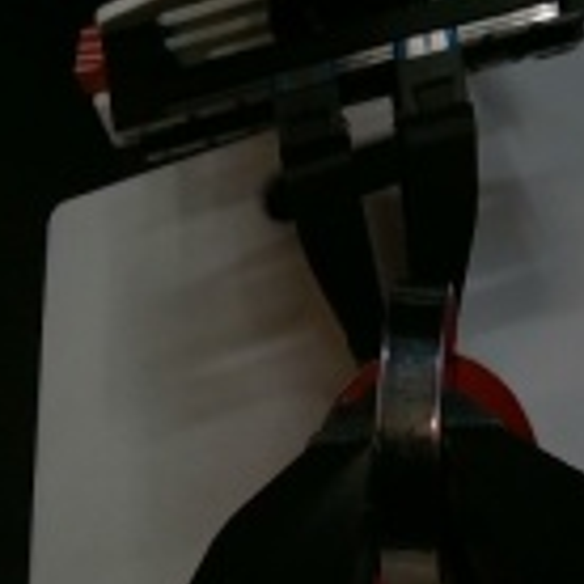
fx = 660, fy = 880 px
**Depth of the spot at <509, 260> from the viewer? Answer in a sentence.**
The scene depth at the spot at <509, 260> is 241 millimeters.

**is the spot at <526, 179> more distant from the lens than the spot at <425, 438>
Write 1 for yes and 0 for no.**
1

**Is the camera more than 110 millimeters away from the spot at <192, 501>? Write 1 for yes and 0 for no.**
1

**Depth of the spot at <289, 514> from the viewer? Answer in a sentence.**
The depth of the spot at <289, 514> is 89 millimeters.

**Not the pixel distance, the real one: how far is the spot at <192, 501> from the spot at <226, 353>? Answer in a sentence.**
A string stretched from the spot at <192, 501> to the spot at <226, 353> would measure 45 millimeters.

